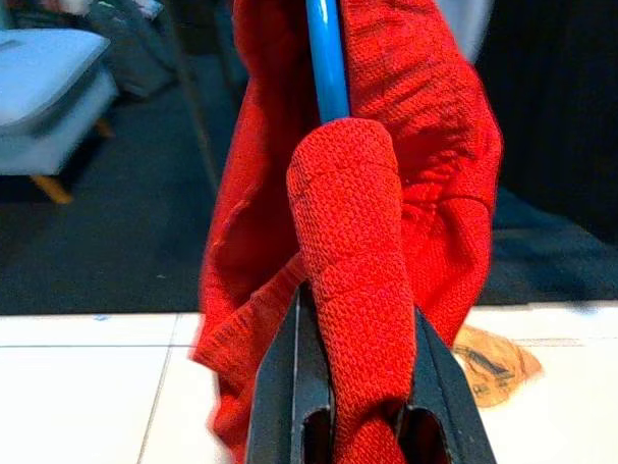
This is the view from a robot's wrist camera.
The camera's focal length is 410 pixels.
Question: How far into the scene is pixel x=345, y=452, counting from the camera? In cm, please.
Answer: Pixel x=345, y=452 sits about 6.7 cm away.

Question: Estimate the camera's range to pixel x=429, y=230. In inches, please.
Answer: Maybe 4.7 in.

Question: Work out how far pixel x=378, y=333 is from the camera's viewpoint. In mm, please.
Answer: Its depth is about 69 mm.

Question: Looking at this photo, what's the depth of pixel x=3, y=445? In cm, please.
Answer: Pixel x=3, y=445 sits about 81.6 cm away.

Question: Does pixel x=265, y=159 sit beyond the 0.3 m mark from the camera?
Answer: No

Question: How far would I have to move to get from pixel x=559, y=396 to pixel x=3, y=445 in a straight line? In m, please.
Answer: Roughly 1.116 m in a straight line.

